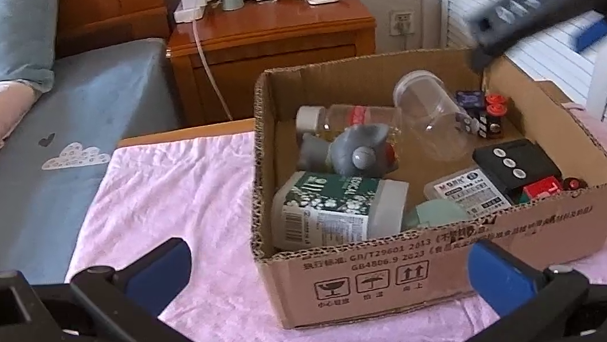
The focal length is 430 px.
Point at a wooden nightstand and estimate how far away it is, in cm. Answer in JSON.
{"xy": [253, 39], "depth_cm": 90.7}
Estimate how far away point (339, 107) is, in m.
0.38
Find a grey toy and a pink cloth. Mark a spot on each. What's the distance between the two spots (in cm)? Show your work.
Grey toy: pixel (364, 152), depth ≈ 30.9 cm
Pink cloth: pixel (183, 189), depth ≈ 39.4 cm
Offset across the image ≈ 17.1 cm
Depth offset = 39.4 - 30.9 = 8.5 cm
Distance = √(offset across the image² + depth offset²) = √(17.1² + 8.5²) = 19.1 cm
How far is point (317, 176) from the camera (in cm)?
30.3
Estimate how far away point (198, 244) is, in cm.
33.5
